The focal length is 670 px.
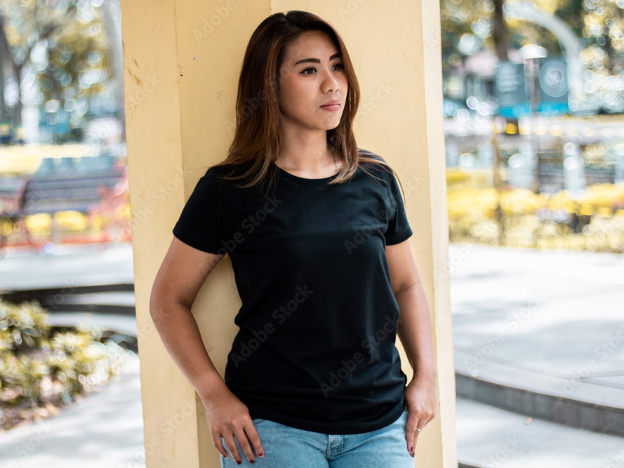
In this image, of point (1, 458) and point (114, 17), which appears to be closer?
point (1, 458)

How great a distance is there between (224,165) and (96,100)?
34.7 m

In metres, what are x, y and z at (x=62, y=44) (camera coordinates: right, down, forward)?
(-10.74, -8.14, 28.52)

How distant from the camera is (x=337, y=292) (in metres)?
1.65

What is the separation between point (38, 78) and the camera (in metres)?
31.0

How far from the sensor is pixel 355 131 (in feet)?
7.82

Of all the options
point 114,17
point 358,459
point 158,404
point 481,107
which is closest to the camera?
point 358,459

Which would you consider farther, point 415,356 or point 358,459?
point 415,356

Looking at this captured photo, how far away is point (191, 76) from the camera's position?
2248 mm

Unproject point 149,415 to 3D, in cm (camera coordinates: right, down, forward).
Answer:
(-57, 64, 236)

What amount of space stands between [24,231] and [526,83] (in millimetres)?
9176

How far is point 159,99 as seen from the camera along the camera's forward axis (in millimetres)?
2294

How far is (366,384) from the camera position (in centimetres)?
163

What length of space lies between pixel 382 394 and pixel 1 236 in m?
11.9

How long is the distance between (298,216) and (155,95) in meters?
0.92

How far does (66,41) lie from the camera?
28303 millimetres

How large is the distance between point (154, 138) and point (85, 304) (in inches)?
229

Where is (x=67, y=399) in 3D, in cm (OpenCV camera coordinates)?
(-183, 124, 496)

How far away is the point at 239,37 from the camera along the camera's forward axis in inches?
86.9

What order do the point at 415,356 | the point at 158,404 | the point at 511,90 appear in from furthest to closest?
the point at 511,90, the point at 158,404, the point at 415,356

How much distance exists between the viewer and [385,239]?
1.87 meters

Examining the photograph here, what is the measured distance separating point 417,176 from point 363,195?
0.69 m

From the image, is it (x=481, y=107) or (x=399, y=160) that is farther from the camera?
(x=481, y=107)
